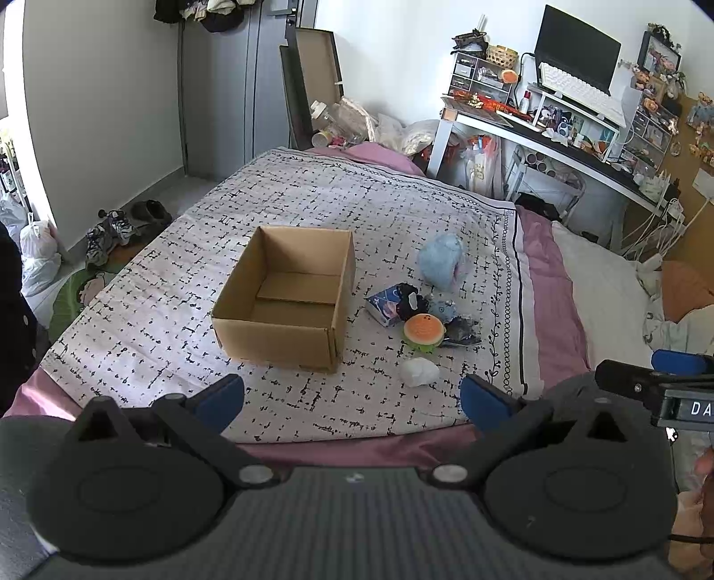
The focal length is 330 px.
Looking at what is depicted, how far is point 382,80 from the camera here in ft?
3.799

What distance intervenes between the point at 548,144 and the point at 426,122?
1.631 ft

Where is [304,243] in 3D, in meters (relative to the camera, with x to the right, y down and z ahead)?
(-0.077, -0.085, 0.518)

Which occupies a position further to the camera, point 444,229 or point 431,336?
point 444,229

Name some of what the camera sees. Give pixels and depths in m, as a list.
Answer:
- white cloth (313, 201): 0.755 m
- small blue packet (386, 306): 0.498 m
- bed (558, 286): 0.610 m

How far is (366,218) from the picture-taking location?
718mm

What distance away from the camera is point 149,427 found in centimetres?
7.6

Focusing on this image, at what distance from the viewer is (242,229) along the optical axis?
65.0 centimetres

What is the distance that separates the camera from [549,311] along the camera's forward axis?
1.857 feet

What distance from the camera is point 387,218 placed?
0.727 m

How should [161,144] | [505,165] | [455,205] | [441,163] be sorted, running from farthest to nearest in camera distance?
[161,144] → [505,165] → [441,163] → [455,205]

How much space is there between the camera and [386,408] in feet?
1.311

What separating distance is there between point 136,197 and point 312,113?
1072 mm

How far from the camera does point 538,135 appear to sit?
83.5cm

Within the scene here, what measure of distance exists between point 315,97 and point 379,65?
0.341 meters

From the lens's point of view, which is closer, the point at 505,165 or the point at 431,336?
the point at 431,336

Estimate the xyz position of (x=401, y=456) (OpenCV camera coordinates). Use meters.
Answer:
(0.056, 0.185, 0.354)

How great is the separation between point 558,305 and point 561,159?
0.512m
